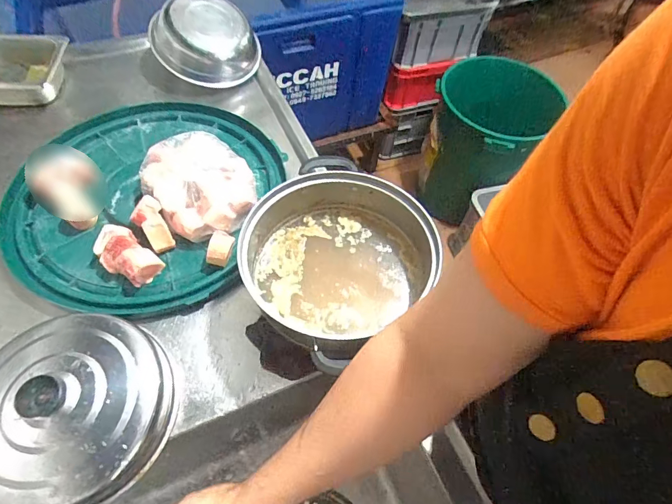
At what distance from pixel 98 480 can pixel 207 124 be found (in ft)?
2.01

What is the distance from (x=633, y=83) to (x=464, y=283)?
0.17 meters

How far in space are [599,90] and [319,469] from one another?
347mm

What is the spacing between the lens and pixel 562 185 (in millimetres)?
207

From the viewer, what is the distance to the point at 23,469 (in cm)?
42.0

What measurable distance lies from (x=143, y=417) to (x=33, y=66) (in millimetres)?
858

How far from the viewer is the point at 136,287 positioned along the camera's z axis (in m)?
0.58

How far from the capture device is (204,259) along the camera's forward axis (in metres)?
0.60

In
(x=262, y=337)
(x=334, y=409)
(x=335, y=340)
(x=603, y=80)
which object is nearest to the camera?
(x=603, y=80)

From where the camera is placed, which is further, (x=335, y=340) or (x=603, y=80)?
(x=335, y=340)

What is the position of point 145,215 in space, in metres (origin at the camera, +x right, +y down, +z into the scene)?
(-0.288, -0.056, 0.600)

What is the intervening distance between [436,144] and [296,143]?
29.89 inches

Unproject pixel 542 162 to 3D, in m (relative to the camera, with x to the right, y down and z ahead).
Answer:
(0.111, -0.048, 0.213)

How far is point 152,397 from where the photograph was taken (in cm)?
47.4

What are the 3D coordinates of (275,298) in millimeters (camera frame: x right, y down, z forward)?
(-82, 62, 536)

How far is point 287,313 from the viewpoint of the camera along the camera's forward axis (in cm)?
52.3

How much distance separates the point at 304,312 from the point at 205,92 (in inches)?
24.36

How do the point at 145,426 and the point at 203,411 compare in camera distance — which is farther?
the point at 203,411

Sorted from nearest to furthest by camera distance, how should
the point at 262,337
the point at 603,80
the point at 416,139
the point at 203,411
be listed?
the point at 603,80
the point at 203,411
the point at 262,337
the point at 416,139

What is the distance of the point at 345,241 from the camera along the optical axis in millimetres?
589

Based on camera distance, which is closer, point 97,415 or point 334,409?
point 334,409

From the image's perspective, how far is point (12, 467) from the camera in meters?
0.42

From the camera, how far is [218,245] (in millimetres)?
585
